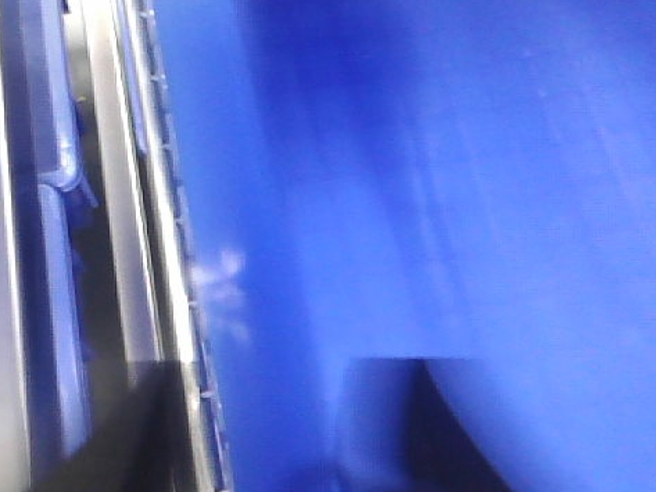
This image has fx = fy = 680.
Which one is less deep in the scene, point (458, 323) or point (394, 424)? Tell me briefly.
Should be point (394, 424).
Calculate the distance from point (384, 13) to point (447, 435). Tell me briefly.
Somewhere around 10.7 inches.
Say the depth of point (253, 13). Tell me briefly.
About 13.0 inches.
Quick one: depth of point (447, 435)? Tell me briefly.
Close to 3.8 inches.
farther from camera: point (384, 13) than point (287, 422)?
yes
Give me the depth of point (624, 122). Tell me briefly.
Looks like 12.4 inches.
